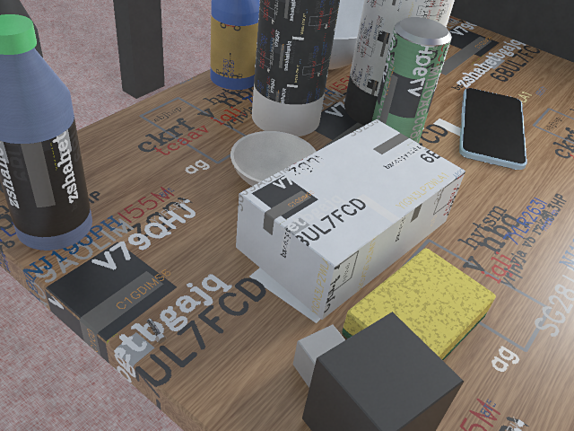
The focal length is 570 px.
Let me know whether the phone at (492, 129) is farther from the camera than 100cm.
a. Yes b. No
Answer:
b
Distance to the can at (412, 74) exceeds distance to the bottle at (39, 145) by how much?
a. 19cm b. 27cm c. 14cm d. 10cm
Answer:
c
Check whether the distance from the camera to the spot at (503, 94) is below 200cm.
a. No b. Yes
Answer:
b
Quick one: the spot at (334, 77) or the spot at (410, 91), which is farther out from the camera?
a. the spot at (334, 77) b. the spot at (410, 91)
Answer:
a
Would you say the bowl at (267, 154) sits under 92cm away from the camera?
a. Yes b. No
Answer:
a
Would you say the spot at (115, 335) or the spot at (406, 237) is farther from the camera?
a. the spot at (406, 237) b. the spot at (115, 335)
Answer:
a
Where along the depth axis is the spot at (258, 227), counting from the camera?
a. 44cm b. 24cm
Answer:
a
